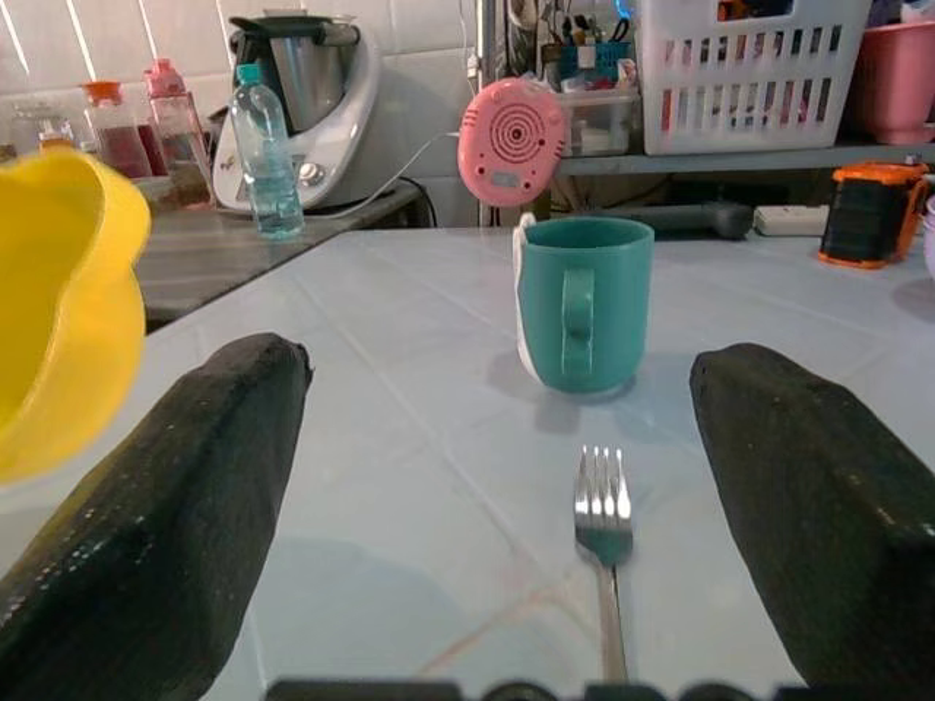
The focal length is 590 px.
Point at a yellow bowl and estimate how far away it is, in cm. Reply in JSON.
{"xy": [56, 408], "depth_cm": 16.0}
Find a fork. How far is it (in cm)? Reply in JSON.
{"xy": [602, 500], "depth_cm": 25.5}
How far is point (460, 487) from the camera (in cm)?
28.4
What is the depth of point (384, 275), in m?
0.644
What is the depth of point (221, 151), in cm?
105.4
